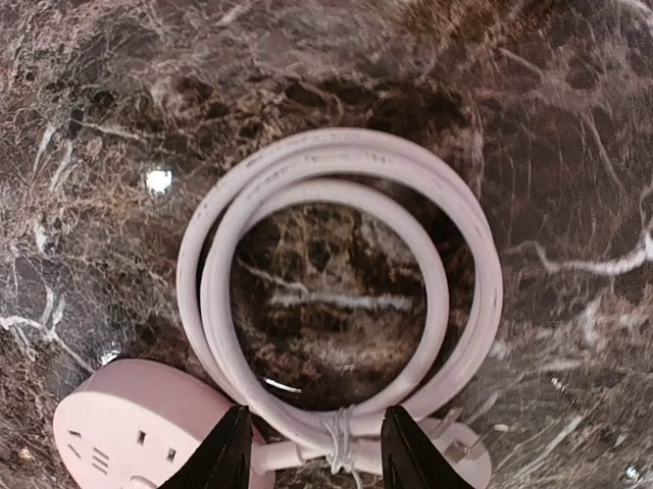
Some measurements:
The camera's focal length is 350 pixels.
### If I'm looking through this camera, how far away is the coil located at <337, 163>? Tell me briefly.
Roughly 9.9 cm from the viewpoint.

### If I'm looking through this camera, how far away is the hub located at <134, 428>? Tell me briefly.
Somewhere near 10.1 cm.

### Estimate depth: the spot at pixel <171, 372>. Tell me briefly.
It's about 12.4 cm away.

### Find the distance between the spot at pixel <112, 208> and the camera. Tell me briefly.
Somewhere near 11.8 cm.

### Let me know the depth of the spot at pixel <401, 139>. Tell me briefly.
9.9 cm from the camera.

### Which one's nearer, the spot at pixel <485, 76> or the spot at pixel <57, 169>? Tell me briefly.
I'd say the spot at pixel <485, 76>.

